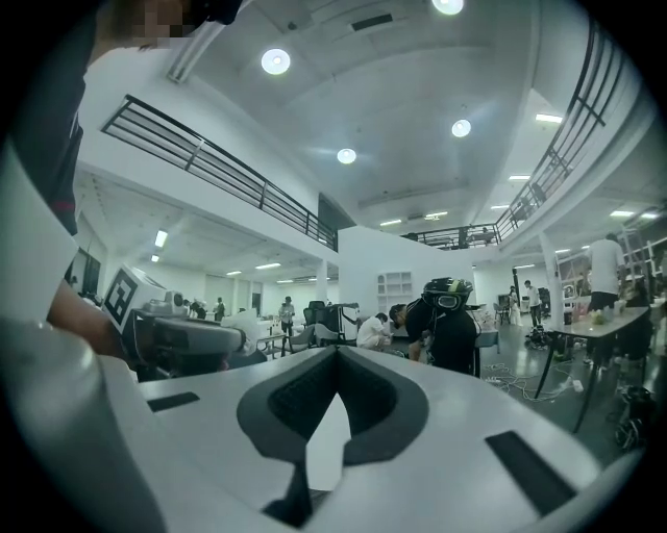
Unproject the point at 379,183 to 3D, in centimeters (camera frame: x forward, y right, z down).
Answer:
(719.2, 221.1, -410.2)

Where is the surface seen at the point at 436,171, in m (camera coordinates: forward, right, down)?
(6.146, 4.837, -4.555)

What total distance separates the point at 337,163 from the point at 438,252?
5318 millimetres

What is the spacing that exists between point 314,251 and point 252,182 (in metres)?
2.787

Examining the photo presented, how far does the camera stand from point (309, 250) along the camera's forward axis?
502.6 cm

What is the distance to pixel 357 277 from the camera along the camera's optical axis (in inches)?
230.78

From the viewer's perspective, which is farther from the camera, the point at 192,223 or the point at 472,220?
the point at 472,220

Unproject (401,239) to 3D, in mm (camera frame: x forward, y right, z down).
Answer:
(5461, 2417, -941)

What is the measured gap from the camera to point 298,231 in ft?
15.378

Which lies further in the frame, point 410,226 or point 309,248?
point 410,226

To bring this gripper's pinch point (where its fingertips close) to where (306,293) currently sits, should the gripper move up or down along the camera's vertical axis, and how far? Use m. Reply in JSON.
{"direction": "down", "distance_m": 1.536}

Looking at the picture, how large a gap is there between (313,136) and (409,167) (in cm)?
441.9

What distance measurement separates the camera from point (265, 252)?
5303 mm

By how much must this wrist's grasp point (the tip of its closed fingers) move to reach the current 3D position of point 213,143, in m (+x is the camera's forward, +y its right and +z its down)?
(2.426, -2.836, -2.905)

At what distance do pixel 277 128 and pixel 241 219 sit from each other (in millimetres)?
3784

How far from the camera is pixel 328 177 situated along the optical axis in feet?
21.664

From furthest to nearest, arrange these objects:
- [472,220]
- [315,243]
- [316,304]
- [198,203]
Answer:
[472,220] → [315,243] → [316,304] → [198,203]

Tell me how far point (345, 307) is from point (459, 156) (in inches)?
314.36

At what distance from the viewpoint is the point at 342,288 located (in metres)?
6.066

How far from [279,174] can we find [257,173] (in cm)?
110.5

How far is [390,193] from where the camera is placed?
7.858 meters

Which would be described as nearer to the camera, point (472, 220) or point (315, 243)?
point (315, 243)

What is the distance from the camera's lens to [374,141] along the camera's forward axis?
195.74 inches

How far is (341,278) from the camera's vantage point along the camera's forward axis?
6181mm

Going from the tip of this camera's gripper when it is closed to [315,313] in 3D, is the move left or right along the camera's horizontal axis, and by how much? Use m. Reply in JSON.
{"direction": "left", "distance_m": 0.505}

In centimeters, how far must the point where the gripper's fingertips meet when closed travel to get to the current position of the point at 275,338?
381.9

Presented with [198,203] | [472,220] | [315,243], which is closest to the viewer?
[198,203]
